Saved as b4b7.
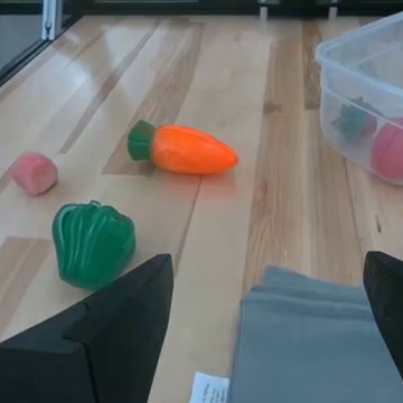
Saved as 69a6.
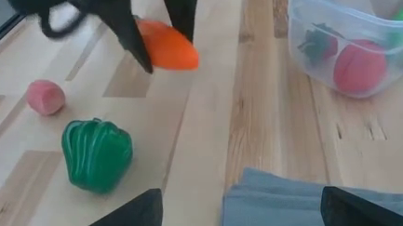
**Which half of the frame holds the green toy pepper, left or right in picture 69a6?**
left

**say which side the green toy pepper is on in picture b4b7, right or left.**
left

